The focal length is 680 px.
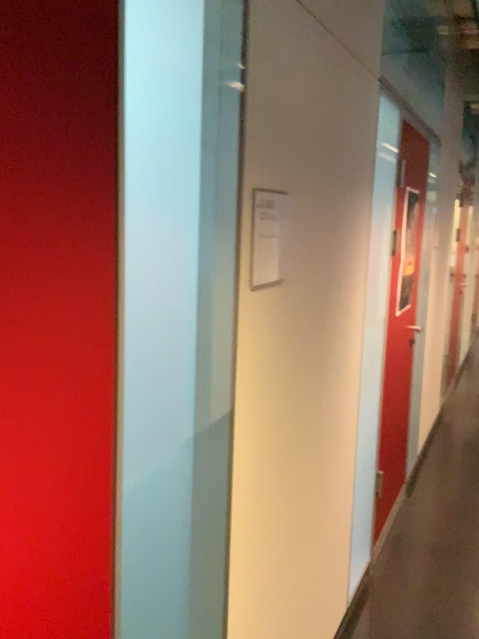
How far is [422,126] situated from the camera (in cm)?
411

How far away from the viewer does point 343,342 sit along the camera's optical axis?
2.30m

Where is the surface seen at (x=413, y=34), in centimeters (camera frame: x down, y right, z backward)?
(-177, 108, -421)

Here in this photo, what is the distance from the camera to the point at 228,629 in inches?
62.5

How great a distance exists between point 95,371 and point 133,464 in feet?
1.20

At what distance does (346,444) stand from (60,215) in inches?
72.4

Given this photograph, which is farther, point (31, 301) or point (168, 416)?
point (168, 416)

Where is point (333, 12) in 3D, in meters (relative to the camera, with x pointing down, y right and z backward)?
(-0.84, 0.26, -1.86)

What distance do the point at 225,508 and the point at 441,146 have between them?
3.66 meters

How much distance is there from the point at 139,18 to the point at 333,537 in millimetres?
1846

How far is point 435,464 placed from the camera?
4779 millimetres

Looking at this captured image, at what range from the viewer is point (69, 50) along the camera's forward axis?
0.85m

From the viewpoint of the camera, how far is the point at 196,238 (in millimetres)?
1435

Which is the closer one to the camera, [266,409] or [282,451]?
[266,409]

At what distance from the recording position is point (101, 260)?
95cm

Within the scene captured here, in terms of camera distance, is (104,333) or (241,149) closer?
(104,333)

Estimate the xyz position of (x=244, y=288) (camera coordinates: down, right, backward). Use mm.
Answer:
(-65, 11, -1449)

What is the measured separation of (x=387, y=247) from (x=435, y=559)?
1588mm

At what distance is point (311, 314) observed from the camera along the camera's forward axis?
1939 mm

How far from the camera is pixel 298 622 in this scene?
6.83 feet

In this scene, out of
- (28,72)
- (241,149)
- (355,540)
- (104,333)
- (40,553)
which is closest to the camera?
(28,72)

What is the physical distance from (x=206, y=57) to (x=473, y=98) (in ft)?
12.1

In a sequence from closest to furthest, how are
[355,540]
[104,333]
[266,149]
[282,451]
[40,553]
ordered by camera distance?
[40,553]
[104,333]
[266,149]
[282,451]
[355,540]
